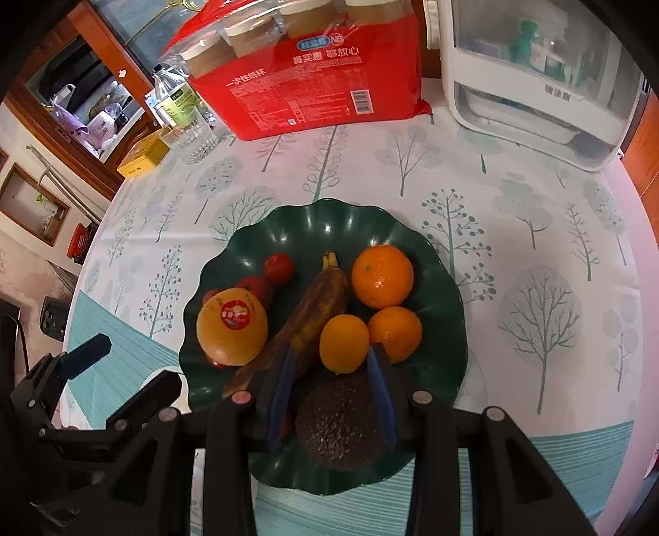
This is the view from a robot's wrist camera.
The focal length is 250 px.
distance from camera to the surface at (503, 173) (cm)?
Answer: 21.0 centimeters.
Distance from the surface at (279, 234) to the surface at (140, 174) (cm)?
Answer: 53.2 centimeters.
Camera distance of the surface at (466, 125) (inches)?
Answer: 9.3 inches.
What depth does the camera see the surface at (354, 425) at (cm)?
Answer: 12.1 centimeters.
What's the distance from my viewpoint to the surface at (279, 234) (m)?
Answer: 0.229 meters.
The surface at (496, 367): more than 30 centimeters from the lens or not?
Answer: No.
